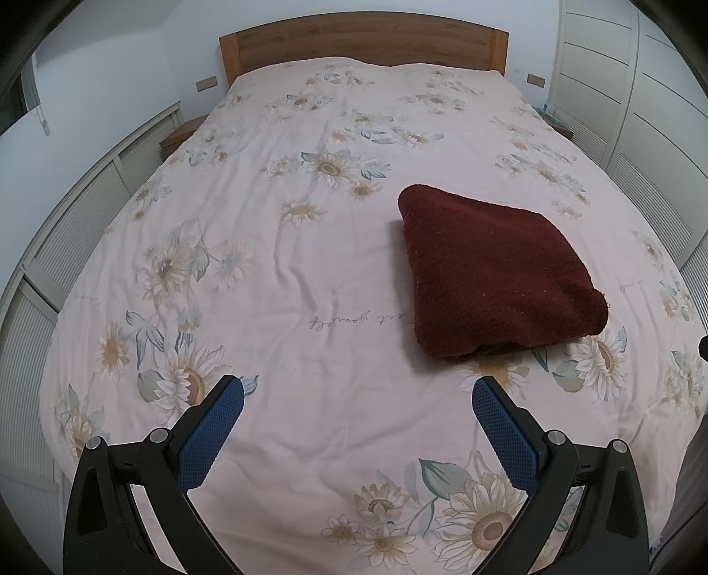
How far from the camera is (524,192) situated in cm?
47.2

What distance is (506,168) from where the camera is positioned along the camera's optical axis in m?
0.533

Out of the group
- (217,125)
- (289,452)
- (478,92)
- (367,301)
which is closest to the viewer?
(289,452)

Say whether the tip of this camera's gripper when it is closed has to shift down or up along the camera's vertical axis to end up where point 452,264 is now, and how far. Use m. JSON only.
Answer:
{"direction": "up", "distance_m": 0.071}

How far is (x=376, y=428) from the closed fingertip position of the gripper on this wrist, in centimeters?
14.6

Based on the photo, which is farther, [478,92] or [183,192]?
[478,92]

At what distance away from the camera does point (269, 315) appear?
12.49 inches

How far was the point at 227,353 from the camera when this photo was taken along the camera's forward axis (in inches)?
11.24

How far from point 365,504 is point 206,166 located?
77.6 centimetres

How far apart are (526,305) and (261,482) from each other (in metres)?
0.314

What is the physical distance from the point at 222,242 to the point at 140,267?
17.3 centimetres

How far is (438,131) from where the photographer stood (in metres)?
0.662

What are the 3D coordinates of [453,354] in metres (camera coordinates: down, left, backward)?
(0.052, -0.091, -0.244)

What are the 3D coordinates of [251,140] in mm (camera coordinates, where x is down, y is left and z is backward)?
(-466, 315, -661)

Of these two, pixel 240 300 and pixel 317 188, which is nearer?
pixel 240 300

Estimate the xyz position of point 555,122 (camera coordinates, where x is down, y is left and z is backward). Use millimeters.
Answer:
(-1296, -1445, -1280)

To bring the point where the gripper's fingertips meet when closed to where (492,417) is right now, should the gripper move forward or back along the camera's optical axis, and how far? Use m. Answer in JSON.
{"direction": "back", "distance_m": 0.043}

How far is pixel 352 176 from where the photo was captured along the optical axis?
0.492 meters

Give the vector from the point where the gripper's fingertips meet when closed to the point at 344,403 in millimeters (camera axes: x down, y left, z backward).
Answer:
(70, 14, -128)

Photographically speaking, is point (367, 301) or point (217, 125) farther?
point (217, 125)

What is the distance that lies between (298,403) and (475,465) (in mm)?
189

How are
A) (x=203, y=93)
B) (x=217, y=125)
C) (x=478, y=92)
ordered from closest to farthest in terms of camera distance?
(x=217, y=125) < (x=478, y=92) < (x=203, y=93)

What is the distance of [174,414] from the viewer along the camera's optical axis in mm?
236

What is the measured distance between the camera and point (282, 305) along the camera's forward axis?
12.82 inches

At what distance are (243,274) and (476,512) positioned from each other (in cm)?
39.8

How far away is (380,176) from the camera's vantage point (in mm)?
489

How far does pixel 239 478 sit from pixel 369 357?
0.619 feet
